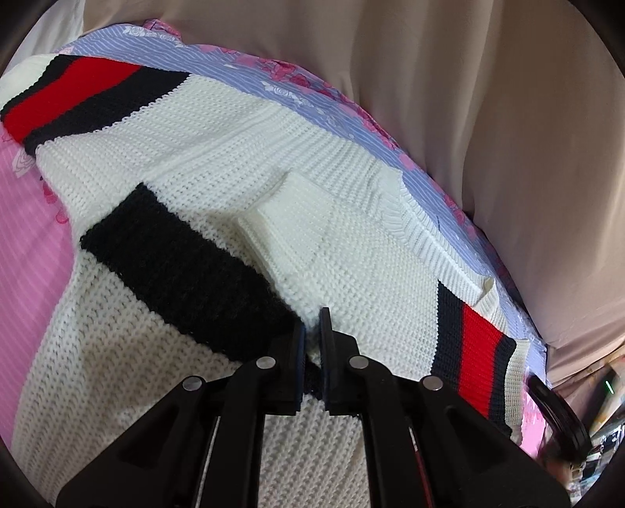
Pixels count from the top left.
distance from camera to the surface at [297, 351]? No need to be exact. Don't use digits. three inches
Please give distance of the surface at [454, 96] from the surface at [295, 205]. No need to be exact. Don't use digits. eleven inches
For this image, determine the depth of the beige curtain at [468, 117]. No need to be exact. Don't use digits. nine inches
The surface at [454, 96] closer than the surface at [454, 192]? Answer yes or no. yes
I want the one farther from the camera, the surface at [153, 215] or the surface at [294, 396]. the surface at [153, 215]
